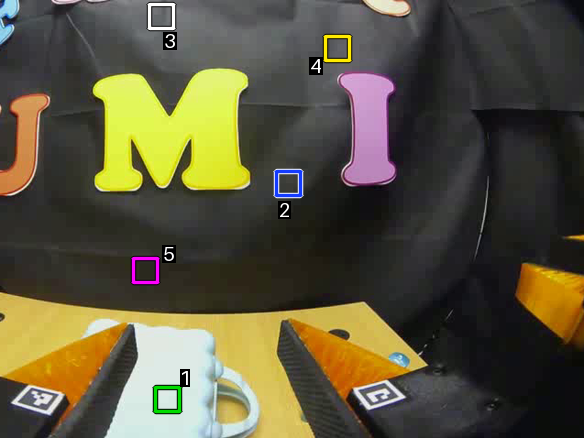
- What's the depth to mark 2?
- It's roughly 61.1 cm from the lens.
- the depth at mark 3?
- I'd estimate 46.1 cm.
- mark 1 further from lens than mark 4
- nope
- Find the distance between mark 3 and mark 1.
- Looks like 79.3 cm.
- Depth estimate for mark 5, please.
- Maybe 56.9 cm.
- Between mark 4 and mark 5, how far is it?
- I get 74.4 cm.
